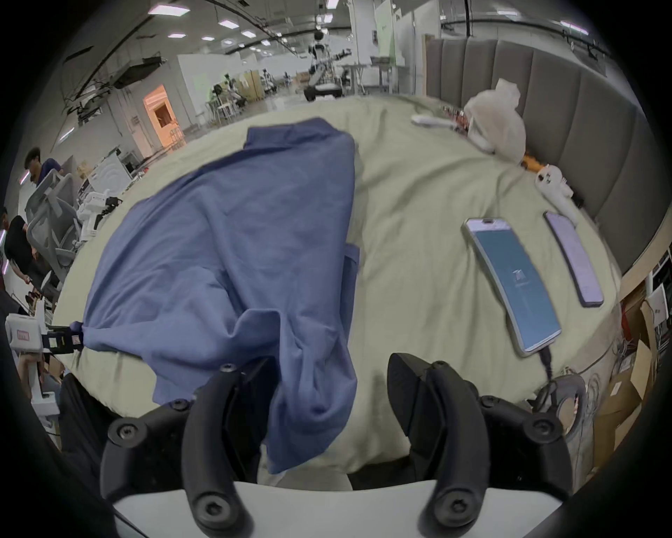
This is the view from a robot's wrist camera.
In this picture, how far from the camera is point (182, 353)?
About 0.137 metres
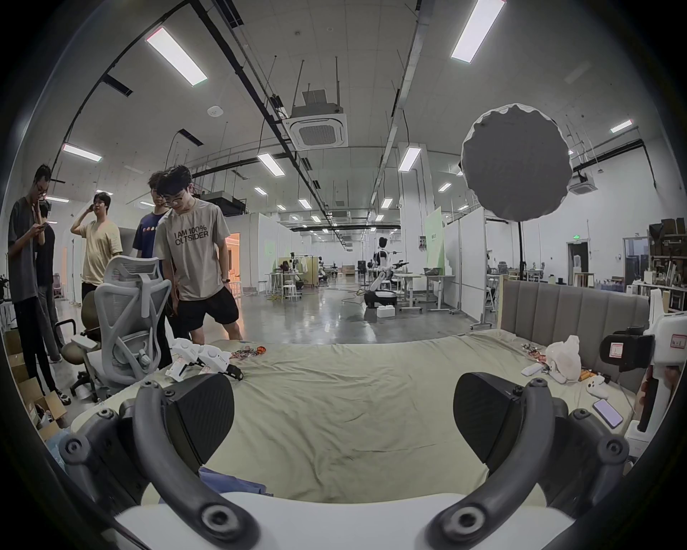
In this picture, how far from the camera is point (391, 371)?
About 0.820 metres
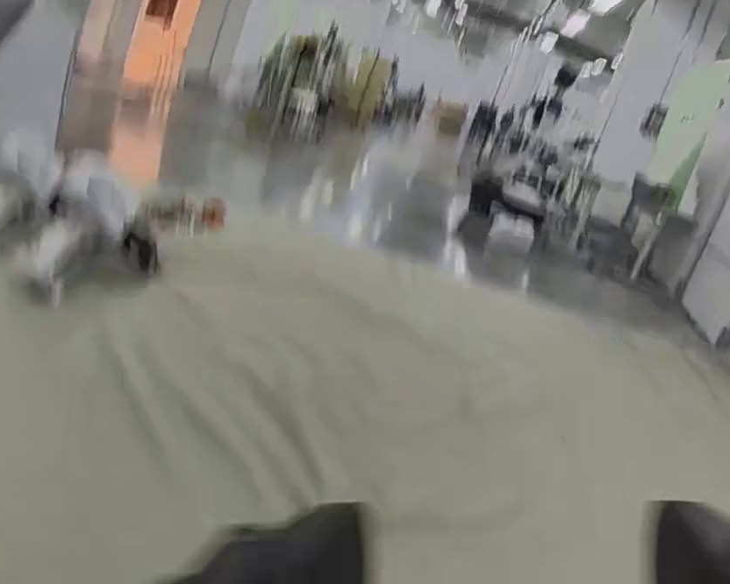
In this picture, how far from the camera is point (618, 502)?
About 0.532 metres
